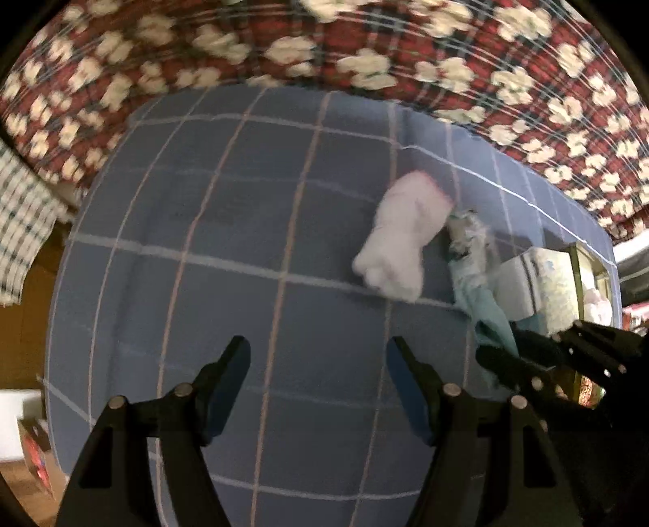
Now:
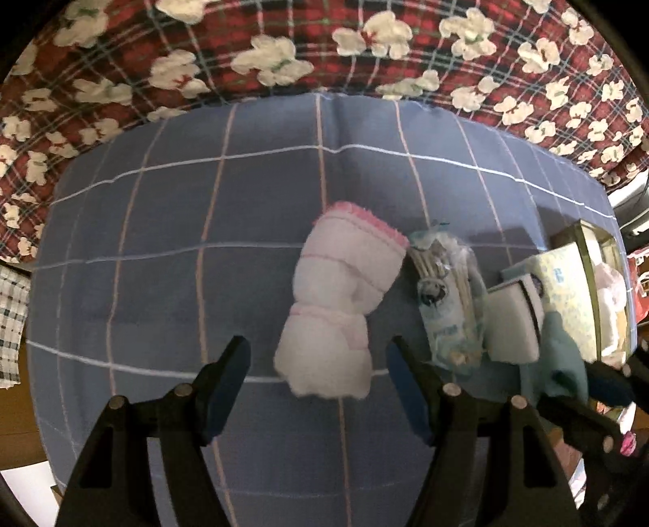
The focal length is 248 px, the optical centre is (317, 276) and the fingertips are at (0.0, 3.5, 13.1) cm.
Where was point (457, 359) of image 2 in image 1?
[475, 300]
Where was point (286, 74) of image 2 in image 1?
[374, 82]
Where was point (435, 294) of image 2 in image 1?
[462, 252]
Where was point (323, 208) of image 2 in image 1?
[392, 181]
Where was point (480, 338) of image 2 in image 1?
[490, 292]
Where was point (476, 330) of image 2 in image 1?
[488, 283]
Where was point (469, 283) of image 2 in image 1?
[486, 249]
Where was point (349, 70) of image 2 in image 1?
[420, 92]
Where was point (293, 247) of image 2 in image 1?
[369, 201]
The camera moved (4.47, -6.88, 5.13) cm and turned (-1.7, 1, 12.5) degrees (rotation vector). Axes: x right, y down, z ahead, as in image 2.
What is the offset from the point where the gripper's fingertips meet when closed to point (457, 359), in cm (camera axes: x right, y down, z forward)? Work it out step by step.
Same point in image 1: (475, 300)
Lens distortion: too large to triangulate
Estimated depth ≈ 13.8 cm
Right of the camera ≈ 9.3 cm
Down from the camera ≈ 5.5 cm
Offset = (right, down, depth) − fingertips = (9.3, 5.5, 13.8) − (0.0, 3.5, 13.1) = (9.3, 2.0, 0.7) cm
Would the fingertips close on that exact spot? no
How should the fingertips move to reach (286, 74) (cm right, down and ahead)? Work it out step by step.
Same point in image 1: (374, 82)
Lens distortion: too large to triangulate
Estimated depth ≈ 18.7 cm
Right of the camera ≈ -3.1 cm
Down from the camera ≈ -20.4 cm
Offset = (right, down, depth) − fingertips = (-3.1, -20.4, 18.7) − (0.0, 3.5, 13.1) = (-3.1, -23.9, 5.6) cm
Would the fingertips close on that exact spot? no
